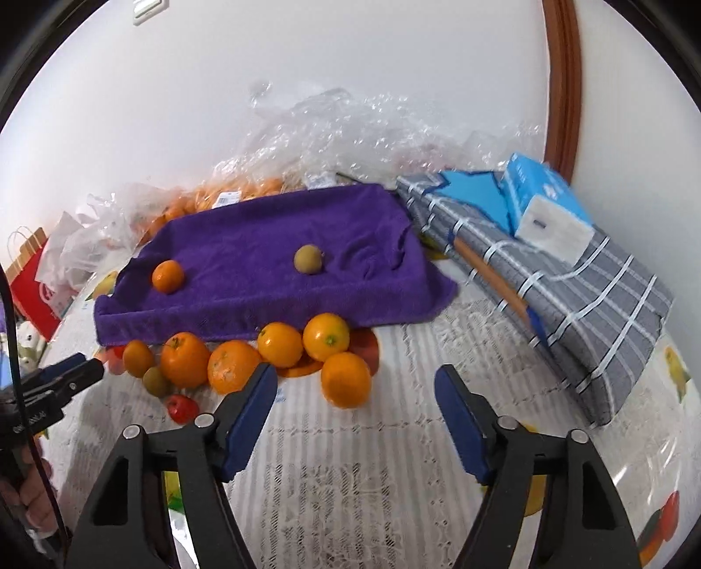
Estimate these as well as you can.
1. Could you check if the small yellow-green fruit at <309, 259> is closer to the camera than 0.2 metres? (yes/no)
no
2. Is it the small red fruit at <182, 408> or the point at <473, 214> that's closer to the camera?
the small red fruit at <182, 408>
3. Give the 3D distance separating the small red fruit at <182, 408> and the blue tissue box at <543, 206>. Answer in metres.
around 0.35 metres
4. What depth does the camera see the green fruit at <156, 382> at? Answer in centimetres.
around 16 centimetres
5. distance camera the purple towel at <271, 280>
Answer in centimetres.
around 26 centimetres
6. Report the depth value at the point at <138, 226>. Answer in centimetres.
around 33 centimetres
